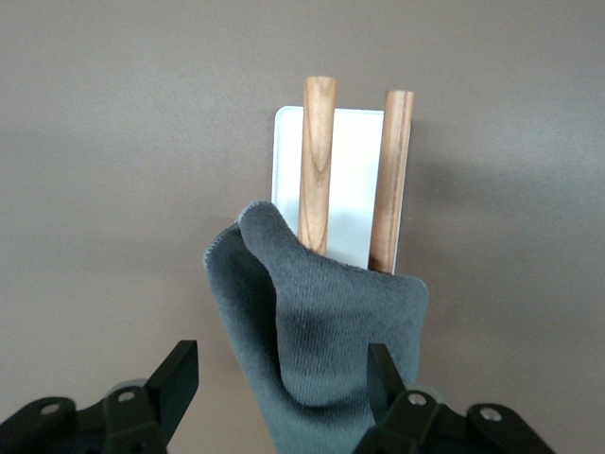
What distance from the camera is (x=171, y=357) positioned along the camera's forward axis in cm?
13.7

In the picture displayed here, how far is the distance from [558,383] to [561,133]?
0.224m

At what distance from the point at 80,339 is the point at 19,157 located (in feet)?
0.565

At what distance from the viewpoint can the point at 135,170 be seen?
0.311 meters

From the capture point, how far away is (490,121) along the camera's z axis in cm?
29.1

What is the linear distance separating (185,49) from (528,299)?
357 millimetres

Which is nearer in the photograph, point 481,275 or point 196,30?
point 196,30

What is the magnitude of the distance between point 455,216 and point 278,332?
0.195 metres

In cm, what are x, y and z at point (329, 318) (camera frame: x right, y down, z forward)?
(1.2, 4.2, 17.8)

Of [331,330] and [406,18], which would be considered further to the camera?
[406,18]

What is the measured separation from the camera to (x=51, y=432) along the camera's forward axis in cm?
9.5

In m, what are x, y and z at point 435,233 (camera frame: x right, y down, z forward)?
(0.110, 0.002, 0.311)

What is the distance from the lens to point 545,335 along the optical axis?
325mm

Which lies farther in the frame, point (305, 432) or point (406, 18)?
point (406, 18)

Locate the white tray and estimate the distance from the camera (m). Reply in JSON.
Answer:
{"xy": [355, 169], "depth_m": 0.295}

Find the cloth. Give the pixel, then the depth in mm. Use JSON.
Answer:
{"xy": [321, 322], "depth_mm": 177}

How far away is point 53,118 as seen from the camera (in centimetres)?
30.4

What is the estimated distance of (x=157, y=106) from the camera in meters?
0.299

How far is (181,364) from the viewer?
0.448ft
